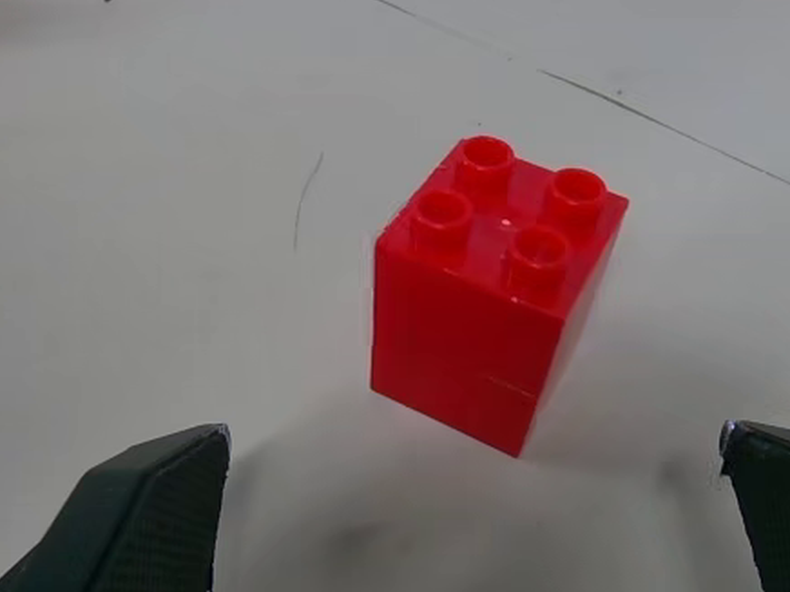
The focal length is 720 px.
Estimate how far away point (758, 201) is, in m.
0.167
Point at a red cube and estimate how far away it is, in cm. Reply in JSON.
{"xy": [491, 261], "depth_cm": 10.1}
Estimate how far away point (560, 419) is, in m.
0.126
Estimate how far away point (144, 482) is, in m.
0.073
